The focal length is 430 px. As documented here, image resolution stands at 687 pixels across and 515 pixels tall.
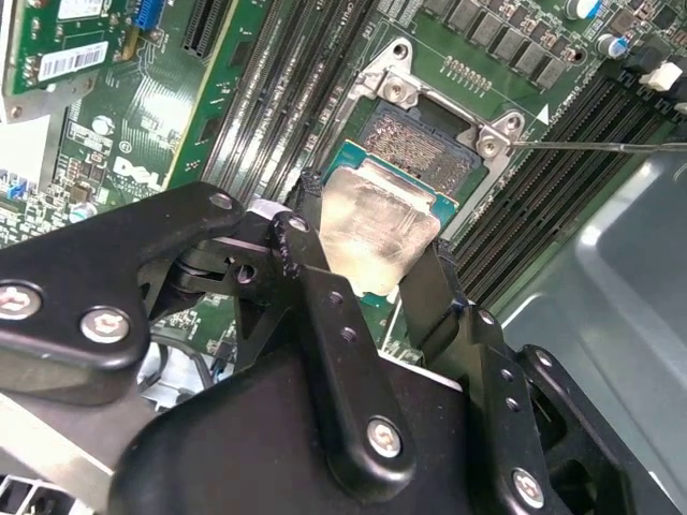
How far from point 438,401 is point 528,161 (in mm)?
136

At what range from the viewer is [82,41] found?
0.118 metres

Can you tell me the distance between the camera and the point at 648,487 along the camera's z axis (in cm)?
8.4

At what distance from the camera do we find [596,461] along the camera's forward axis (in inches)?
3.47

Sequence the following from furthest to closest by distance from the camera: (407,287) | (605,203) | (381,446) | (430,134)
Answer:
(605,203)
(430,134)
(407,287)
(381,446)

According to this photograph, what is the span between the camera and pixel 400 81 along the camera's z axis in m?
0.161

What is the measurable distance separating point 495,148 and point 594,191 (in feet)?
0.179

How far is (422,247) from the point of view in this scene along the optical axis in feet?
0.489

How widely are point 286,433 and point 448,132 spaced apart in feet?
0.485

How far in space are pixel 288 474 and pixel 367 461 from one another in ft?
0.036

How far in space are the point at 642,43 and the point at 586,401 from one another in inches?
5.42

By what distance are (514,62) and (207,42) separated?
11.5cm

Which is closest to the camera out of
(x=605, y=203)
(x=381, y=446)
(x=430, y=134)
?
(x=381, y=446)

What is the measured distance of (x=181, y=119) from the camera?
0.175m

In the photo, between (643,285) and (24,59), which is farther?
(643,285)

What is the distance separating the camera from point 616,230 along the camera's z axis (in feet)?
0.624

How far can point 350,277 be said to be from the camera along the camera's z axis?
6.05 inches

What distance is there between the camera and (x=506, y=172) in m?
0.187

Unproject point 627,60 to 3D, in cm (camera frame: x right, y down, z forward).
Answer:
(10.4, -7.1, 15.4)

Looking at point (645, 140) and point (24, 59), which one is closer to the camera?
point (24, 59)

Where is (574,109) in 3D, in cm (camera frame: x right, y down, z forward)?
(9.5, -5.9, 17.1)

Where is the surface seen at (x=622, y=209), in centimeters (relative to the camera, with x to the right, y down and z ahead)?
(12.8, -2.1, 19.2)

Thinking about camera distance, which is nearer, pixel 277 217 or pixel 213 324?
pixel 277 217
